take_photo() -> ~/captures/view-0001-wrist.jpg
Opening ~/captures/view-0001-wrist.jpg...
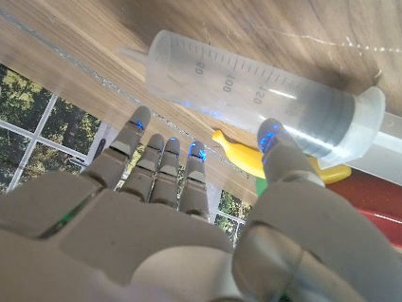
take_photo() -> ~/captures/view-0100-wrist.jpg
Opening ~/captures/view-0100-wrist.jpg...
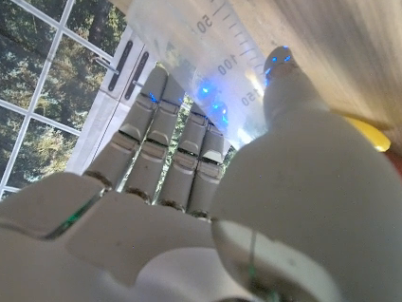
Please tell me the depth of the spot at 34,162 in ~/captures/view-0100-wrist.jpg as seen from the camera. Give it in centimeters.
47 cm
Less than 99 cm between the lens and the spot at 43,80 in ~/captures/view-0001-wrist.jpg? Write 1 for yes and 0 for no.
1
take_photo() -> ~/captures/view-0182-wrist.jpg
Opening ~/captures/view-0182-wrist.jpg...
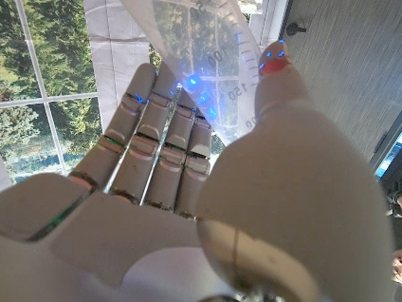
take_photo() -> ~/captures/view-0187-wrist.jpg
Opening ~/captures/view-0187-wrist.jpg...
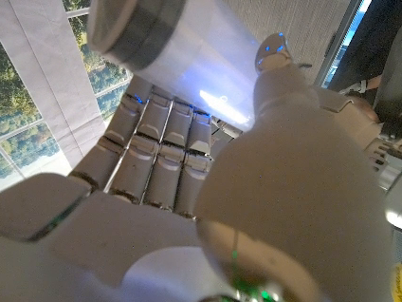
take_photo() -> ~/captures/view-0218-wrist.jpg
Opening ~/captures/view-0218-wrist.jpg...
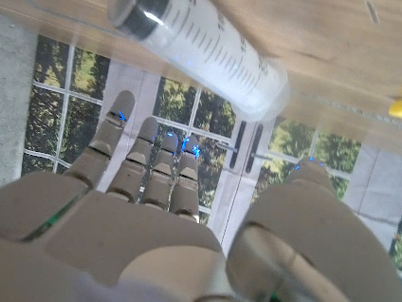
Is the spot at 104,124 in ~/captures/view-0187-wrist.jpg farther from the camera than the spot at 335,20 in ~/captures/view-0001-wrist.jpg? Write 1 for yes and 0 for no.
1
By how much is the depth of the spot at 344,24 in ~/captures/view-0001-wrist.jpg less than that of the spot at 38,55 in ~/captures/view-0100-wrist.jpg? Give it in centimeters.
30 cm
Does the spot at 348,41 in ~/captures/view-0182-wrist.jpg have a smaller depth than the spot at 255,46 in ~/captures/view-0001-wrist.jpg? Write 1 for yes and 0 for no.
0
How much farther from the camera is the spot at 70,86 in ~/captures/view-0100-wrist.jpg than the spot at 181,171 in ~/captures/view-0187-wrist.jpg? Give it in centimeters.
37 cm
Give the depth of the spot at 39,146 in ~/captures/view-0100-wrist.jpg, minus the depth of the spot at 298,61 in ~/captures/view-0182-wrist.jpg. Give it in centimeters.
-129 cm
